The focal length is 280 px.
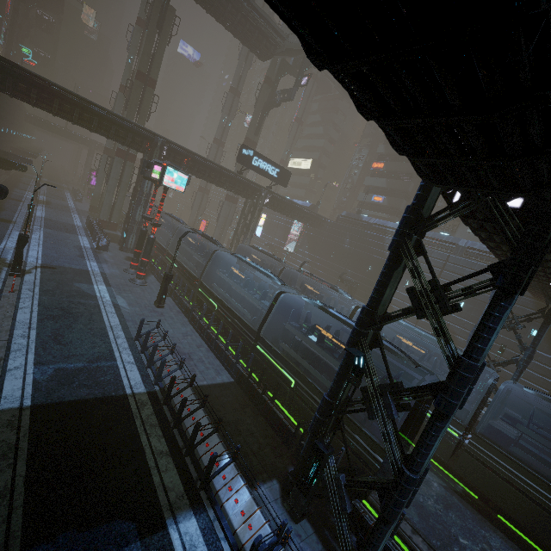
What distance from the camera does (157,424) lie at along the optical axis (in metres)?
9.73

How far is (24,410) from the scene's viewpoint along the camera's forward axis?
8.49 metres

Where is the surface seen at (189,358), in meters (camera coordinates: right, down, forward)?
(-4.49, 4.35, 14.43)

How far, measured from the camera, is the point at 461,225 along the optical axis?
136 feet

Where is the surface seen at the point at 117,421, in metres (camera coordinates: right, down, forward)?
(-5.33, 4.92, 9.30)

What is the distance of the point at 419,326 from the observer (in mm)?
32031

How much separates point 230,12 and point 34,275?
113 ft

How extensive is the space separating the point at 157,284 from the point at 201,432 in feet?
53.6

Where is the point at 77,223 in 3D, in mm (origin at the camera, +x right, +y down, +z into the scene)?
(-23950, -6286, 33250)

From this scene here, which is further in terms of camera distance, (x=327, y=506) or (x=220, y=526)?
(x=327, y=506)

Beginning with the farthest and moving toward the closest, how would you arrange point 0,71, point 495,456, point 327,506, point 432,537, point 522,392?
1. point 522,392
2. point 0,71
3. point 495,456
4. point 432,537
5. point 327,506

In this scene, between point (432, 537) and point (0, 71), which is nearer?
point (432, 537)

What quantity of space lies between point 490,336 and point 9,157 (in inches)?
1987

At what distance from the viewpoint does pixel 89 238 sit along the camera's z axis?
28.8 metres

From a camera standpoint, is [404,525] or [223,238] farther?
[223,238]

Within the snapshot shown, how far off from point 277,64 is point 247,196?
75.6ft

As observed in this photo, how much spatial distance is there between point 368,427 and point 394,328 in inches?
972

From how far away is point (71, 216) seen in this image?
35.8 m

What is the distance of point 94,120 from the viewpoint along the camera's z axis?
23.3m

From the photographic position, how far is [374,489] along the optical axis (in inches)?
277

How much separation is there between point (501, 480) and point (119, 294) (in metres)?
23.0

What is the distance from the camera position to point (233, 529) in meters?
7.15

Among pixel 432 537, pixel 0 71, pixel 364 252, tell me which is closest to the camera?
pixel 432 537
